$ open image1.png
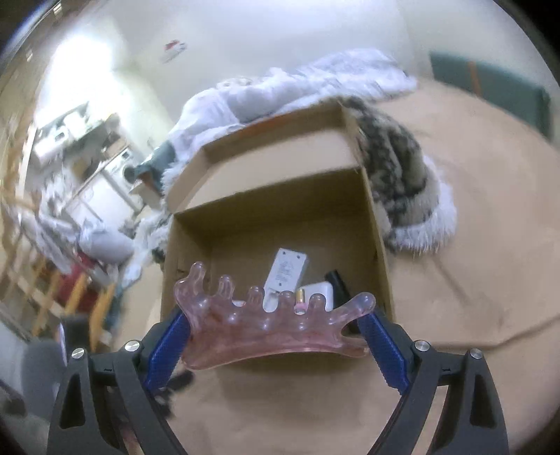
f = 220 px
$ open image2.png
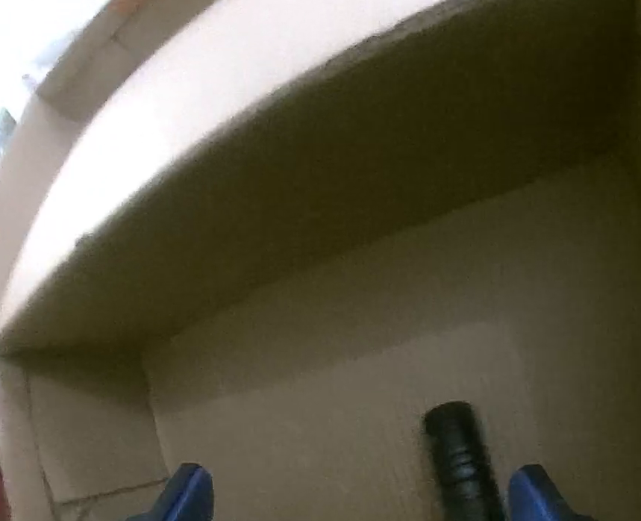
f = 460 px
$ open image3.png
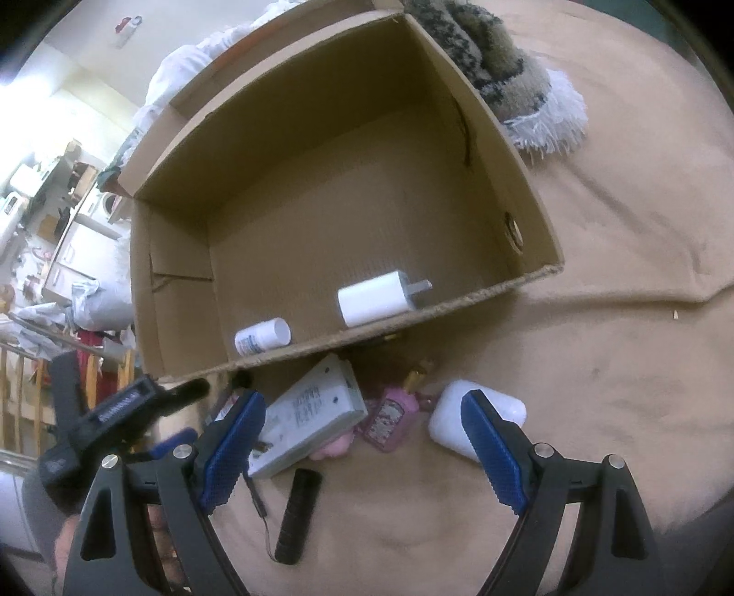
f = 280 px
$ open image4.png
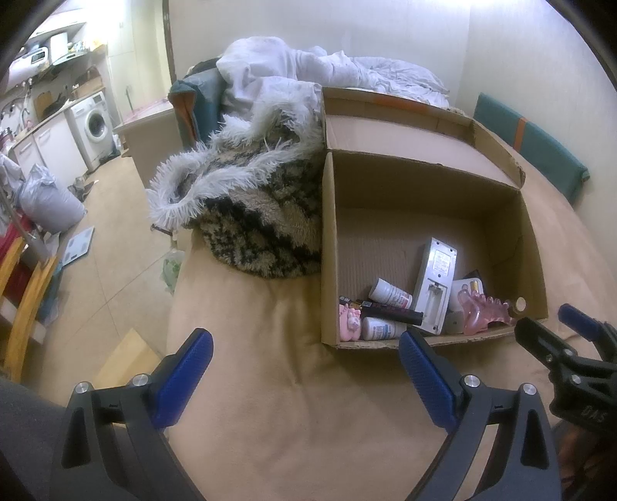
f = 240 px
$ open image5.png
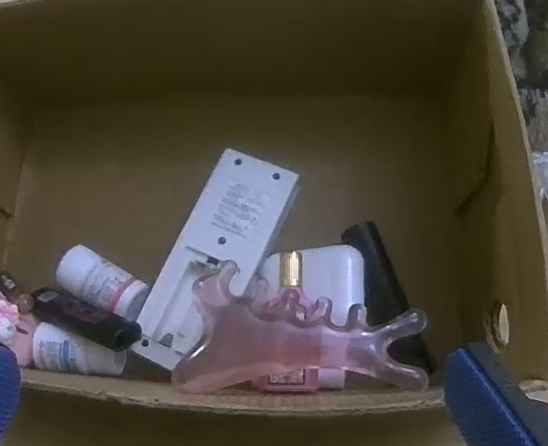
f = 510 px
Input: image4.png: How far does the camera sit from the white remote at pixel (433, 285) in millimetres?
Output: 263 mm.
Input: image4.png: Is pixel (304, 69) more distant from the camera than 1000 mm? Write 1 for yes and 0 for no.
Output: 0
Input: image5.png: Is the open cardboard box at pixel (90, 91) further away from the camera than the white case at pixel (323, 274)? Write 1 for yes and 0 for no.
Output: 1
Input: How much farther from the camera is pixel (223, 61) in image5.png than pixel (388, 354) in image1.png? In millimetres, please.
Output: 211 mm.
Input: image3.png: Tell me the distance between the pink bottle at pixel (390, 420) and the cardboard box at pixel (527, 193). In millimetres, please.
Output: 147 mm.
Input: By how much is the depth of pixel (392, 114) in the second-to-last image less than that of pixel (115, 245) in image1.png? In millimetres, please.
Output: 1248 mm.
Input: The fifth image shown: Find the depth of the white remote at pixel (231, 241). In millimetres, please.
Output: 265 mm.
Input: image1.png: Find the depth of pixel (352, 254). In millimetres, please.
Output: 295 mm.
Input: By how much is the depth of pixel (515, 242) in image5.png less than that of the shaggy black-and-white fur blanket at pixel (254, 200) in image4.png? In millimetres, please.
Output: 76 mm.
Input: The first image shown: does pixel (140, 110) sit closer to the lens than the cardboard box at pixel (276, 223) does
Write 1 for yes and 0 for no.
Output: 0
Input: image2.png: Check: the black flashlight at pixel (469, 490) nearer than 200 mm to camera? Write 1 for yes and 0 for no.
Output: 1
